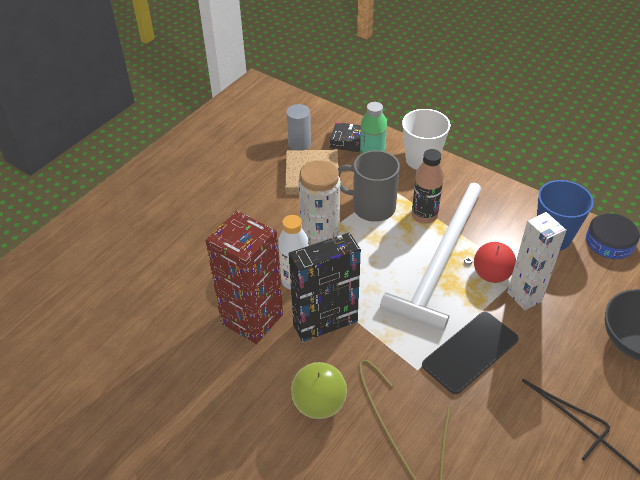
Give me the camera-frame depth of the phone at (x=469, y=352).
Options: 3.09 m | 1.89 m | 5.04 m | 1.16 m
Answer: 1.16 m
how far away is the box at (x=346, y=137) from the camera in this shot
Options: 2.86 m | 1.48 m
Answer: 1.48 m
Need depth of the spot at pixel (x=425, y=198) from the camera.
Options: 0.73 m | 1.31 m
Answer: 1.31 m
